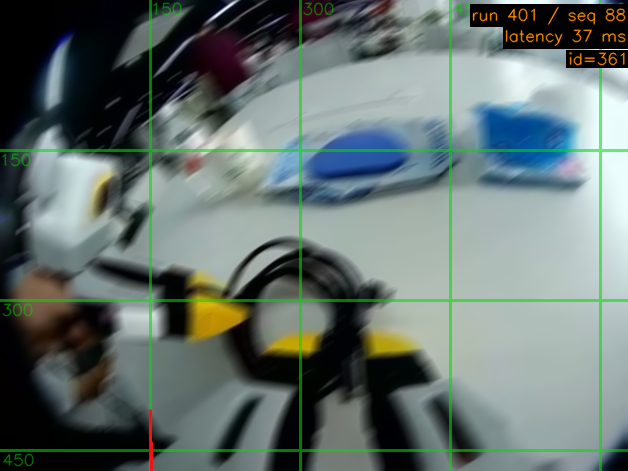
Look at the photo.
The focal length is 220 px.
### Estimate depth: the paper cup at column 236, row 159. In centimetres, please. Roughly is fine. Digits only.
26

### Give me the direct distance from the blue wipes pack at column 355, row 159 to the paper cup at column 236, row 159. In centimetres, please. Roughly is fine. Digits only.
15

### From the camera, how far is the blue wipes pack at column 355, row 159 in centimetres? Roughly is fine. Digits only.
22

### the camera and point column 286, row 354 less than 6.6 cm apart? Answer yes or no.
no

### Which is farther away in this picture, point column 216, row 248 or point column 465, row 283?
point column 216, row 248

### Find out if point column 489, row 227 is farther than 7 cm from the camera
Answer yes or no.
yes

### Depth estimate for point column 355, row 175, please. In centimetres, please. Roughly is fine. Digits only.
22

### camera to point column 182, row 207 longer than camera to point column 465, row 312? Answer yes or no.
yes

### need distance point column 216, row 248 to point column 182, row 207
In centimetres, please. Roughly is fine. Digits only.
24

